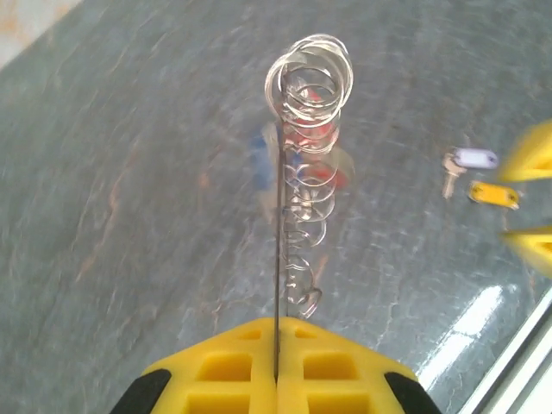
<question>Is distance camera to the spot at pixel [376, 264] smaller than 20 centimetres?
[A] No
[B] Yes</question>
<answer>[A]</answer>
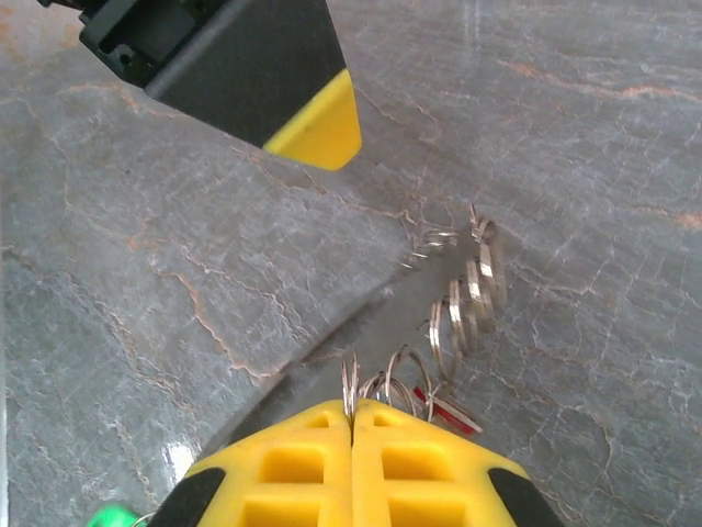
<question>Is distance camera to the spot at pixel [335, 483] smaller than 10 centimetres?
[A] Yes
[B] No</question>
<answer>[A]</answer>
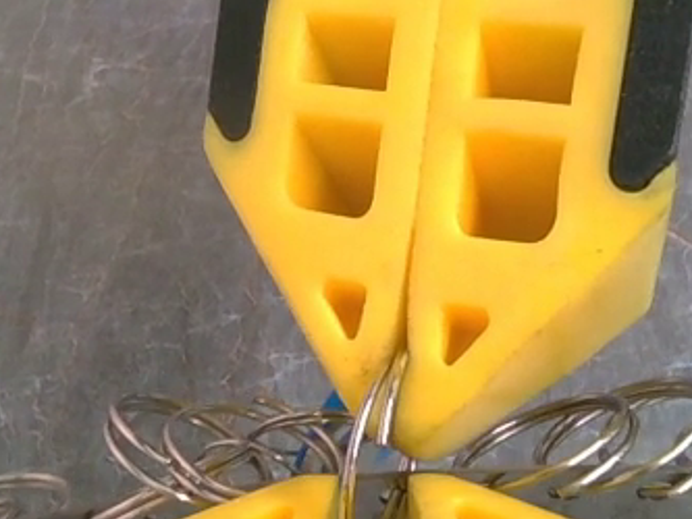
<question>Is distance camera to the spot at pixel [522, 59] smaller than 4 centimetres?
[A] No
[B] Yes</question>
<answer>[A]</answer>
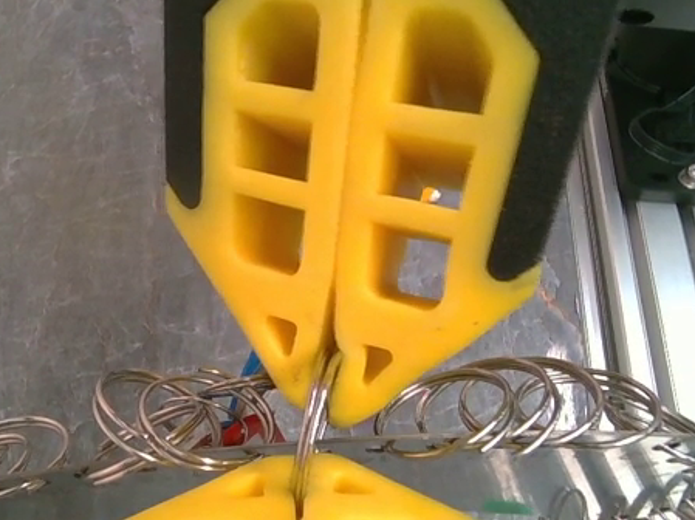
<question>Is distance camera to the spot at pixel [246, 200] smaller than 7 centimetres?
[A] Yes
[B] No</question>
<answer>[B]</answer>
